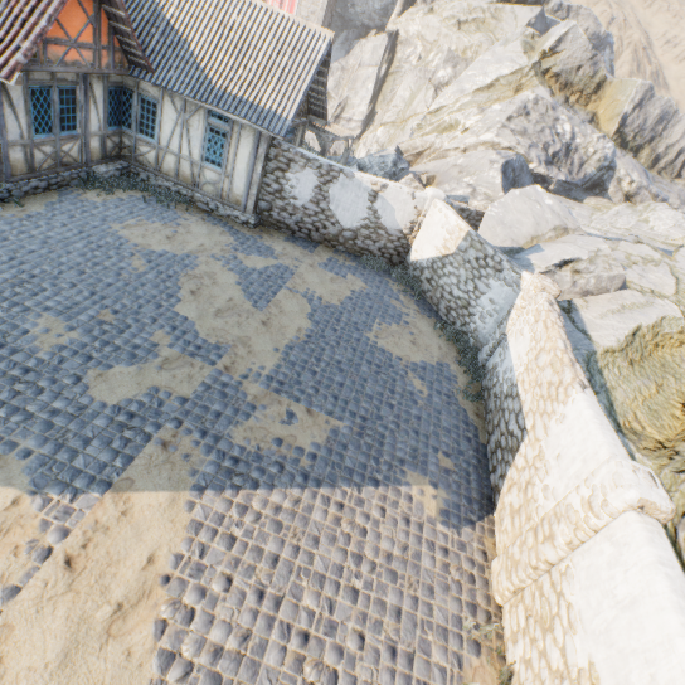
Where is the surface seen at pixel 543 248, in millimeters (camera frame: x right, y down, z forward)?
(6654, -3129, 12957)

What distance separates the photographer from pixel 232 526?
21.1 feet

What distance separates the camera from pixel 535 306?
10.0 meters

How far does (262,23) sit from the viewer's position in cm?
1241

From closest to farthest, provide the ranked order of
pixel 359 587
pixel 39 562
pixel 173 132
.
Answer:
pixel 39 562
pixel 359 587
pixel 173 132

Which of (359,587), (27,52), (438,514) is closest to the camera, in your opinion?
(359,587)

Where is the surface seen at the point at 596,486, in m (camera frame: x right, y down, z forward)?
(3.48, 1.96, 5.53)

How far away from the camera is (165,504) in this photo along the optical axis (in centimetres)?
636

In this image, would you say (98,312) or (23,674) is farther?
(98,312)

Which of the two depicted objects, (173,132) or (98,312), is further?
(173,132)

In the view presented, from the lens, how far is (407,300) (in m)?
14.1

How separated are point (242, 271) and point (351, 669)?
31.6 ft

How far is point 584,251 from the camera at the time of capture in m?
12.0

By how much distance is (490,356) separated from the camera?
1167cm

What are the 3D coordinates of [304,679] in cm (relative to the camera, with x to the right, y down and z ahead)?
(-47, 419, 531)

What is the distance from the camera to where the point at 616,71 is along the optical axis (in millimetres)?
51567

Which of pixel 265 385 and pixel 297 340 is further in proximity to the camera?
pixel 297 340

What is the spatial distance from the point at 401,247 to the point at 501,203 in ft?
14.0

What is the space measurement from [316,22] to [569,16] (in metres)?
25.0

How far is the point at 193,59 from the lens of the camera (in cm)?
1228

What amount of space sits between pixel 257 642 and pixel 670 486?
284 inches

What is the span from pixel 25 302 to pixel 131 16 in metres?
10.2

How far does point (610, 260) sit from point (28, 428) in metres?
14.9
